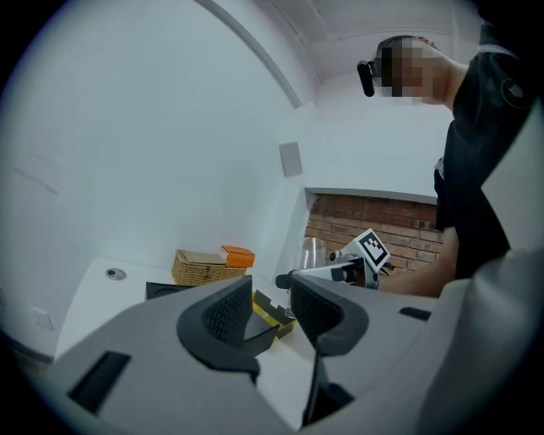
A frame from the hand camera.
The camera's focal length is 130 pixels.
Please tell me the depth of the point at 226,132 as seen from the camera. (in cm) 52.4 cm.
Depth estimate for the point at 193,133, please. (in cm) 41.7 cm.
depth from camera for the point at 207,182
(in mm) 507 mm.
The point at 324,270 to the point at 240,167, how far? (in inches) 23.9 in.
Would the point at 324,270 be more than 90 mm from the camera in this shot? Yep.
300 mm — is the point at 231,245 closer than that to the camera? Nope.
